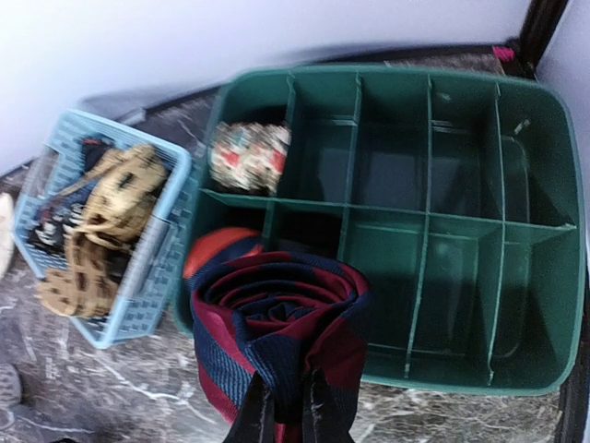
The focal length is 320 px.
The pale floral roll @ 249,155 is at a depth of 24.7 cm.
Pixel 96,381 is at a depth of 34.1 cm.
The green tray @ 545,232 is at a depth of 18.4 cm.
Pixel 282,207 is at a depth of 25.4 cm.
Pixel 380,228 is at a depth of 28.0 cm.
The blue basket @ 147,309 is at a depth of 30.0 cm.
